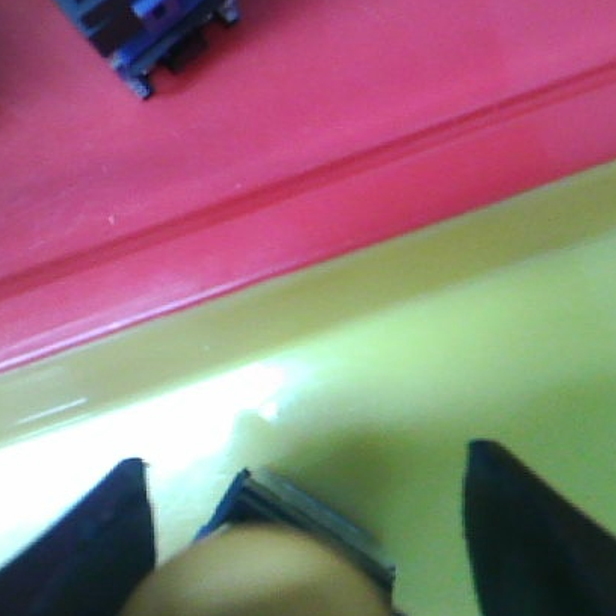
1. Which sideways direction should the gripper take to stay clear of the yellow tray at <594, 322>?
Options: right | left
left
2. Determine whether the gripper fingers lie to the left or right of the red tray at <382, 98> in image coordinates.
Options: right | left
left
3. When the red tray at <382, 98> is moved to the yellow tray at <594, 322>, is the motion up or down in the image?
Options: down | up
down
